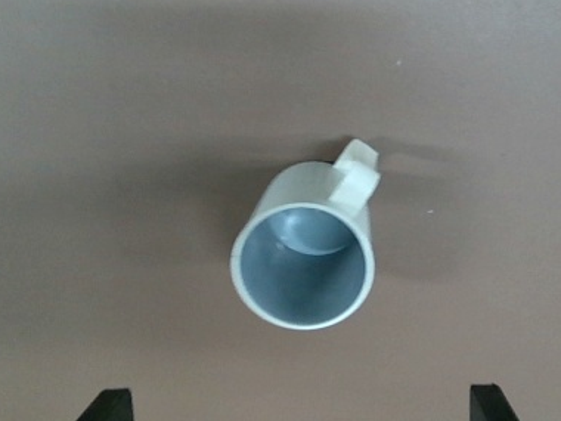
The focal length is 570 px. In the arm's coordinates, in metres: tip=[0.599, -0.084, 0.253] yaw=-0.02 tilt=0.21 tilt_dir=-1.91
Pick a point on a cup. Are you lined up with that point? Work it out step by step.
Cup: pixel (304, 260)
Where the gripper would land: (341, 184)
Gap right in the image ≈ -0.032 m
Gap up in the image ≈ -0.083 m
Image right, in the arm's axes = (cos(yaw), sin(yaw)) = (cos(-0.02), sin(-0.02)) = (1.000, -0.020)
Image up, in the arm's axes = (-sin(yaw), cos(yaw)) = (0.020, 1.000)
Move = gap right · image right + gap up · image up = -0.032 · (1.000, -0.020) + (-0.083) · (0.020, 1.000) = (-0.034, -0.082) m
Goal = tip + move = (0.599, -0.084) + (-0.034, -0.082) = (0.565, -0.166) m
Distance to move = √((-0.034)² + (-0.082)²) = 0.089 m
Lined up (within 0.02 m)? 0.089 ≥ 0.02, so no
